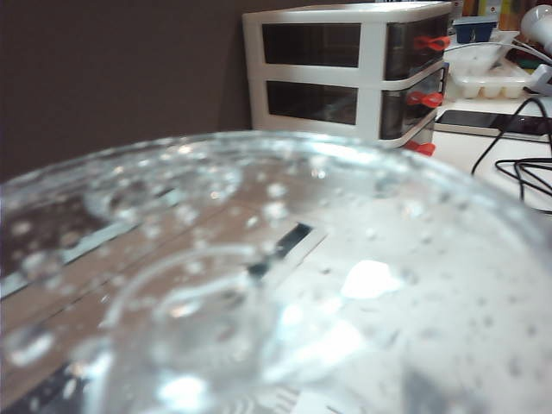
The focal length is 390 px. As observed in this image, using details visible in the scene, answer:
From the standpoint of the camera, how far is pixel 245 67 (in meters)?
0.390

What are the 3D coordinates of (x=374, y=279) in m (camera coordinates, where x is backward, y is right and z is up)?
(-0.273, 0.064, -0.050)

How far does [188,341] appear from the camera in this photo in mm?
234

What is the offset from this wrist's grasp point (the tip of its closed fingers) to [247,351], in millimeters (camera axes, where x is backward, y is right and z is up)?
(-130, -12, -44)

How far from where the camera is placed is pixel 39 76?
0.243 metres

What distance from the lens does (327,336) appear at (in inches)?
9.07

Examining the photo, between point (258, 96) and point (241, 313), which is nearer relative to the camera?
point (241, 313)

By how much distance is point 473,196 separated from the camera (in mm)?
366

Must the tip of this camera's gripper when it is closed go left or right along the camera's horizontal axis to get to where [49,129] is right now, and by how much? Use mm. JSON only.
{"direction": "left", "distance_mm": 144}

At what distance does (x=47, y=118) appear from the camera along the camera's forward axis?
0.836 ft

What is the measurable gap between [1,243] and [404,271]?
0.286 meters

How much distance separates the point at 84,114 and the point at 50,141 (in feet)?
0.099

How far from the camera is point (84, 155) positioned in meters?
0.283

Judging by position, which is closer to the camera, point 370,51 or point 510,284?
point 510,284

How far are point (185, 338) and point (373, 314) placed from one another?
11.6cm

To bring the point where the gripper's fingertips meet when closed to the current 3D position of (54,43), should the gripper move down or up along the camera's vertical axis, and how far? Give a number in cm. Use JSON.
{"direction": "up", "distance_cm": 14.1}

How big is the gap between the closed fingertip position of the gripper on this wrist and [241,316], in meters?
0.158

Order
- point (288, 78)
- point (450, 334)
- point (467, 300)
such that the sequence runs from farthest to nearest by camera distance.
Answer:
point (288, 78), point (467, 300), point (450, 334)

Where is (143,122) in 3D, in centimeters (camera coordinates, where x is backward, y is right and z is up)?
(-31.5, -11.2, 6.8)

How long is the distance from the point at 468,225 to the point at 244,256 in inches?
7.37

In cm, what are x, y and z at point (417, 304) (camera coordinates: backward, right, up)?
(-24.9, 8.5, -6.1)

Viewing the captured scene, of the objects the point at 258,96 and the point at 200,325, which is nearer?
the point at 200,325

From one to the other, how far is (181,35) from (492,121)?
1.378ft

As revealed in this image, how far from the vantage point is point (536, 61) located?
2.405 feet

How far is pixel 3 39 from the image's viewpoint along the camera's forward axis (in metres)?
0.222

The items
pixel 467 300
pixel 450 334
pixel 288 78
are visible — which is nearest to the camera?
pixel 450 334

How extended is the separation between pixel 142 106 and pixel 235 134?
0.114 meters
